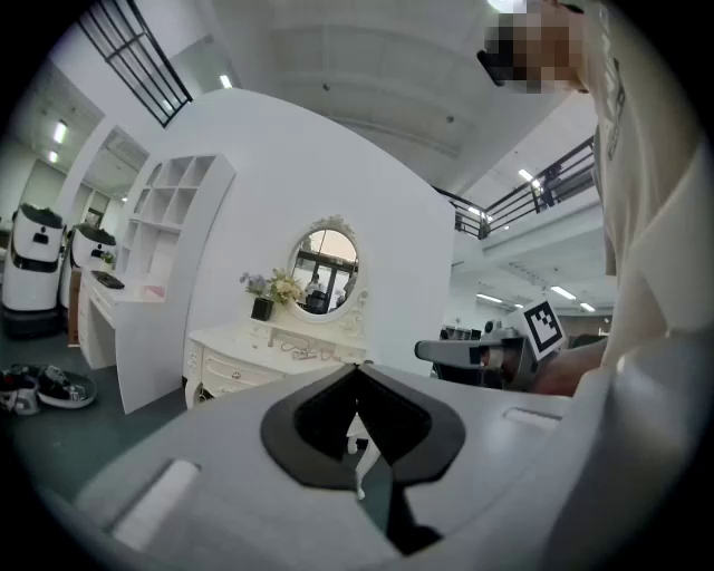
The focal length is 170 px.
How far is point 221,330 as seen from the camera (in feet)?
2.42

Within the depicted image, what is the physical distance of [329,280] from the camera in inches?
45.54

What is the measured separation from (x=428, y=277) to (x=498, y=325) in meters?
1.05

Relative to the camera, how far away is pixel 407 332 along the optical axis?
1116 millimetres

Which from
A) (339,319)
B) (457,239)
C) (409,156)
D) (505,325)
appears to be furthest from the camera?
(409,156)

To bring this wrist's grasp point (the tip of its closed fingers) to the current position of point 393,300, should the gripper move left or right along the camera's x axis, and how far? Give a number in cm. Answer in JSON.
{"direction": "right", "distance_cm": 23.6}

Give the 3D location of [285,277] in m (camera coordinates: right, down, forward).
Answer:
(-0.451, -0.038, 0.998)

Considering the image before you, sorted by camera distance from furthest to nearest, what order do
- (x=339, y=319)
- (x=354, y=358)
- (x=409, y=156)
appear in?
(x=409, y=156) > (x=339, y=319) > (x=354, y=358)

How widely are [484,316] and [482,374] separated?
19.479 feet

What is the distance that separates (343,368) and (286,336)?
0.98 metres

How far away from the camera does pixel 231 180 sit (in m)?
1.12

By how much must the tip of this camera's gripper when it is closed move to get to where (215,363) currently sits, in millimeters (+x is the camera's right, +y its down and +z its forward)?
(-634, 301, 461)

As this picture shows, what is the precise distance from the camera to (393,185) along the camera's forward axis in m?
1.23

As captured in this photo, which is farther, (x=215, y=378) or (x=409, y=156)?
(x=409, y=156)

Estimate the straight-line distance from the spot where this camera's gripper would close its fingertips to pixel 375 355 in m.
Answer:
1.04

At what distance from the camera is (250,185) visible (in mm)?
1136

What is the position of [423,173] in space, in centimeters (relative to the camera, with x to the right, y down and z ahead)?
(181.6, -303.0, 396.7)

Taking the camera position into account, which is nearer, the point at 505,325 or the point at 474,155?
the point at 505,325

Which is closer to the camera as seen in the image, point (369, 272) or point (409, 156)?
point (369, 272)

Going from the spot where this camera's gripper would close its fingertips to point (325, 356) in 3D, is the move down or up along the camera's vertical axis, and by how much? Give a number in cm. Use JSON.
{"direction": "down", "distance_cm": 34.4}

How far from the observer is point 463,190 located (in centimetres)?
366.8

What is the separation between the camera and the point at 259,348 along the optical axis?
688mm

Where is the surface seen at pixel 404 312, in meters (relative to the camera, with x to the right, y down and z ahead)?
(0.325, 0.205, 1.127)

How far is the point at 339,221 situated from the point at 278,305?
69.0 centimetres

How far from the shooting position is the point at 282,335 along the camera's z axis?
94.3 cm

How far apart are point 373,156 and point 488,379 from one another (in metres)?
1.63

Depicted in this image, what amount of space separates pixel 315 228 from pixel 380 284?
0.59 m
